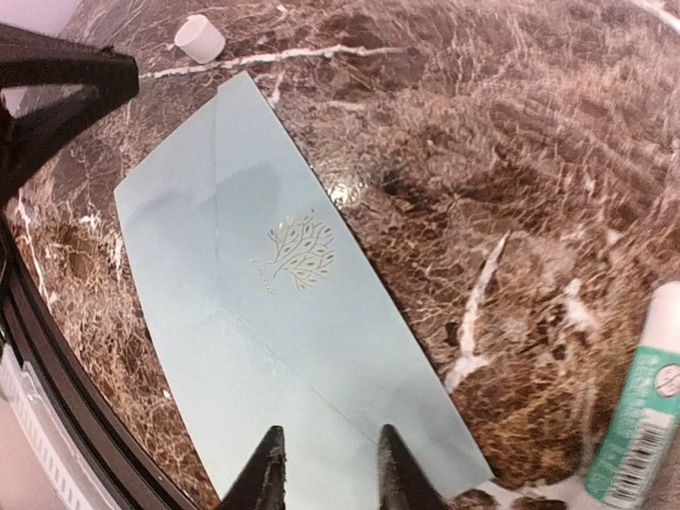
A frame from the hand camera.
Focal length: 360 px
### Suppose the small tree emblem doesn't move. Would the gripper need to move left to come in line with it? Return JSON.
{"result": true}

### Which lateral side of the envelope, as seen in the photo, are the fingertips on? Return JSON.
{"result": "right"}

### Hey, if I nudge the gripper 72 millimetres forward, are the fingertips going to end up short of the envelope? Return JSON.
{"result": false}

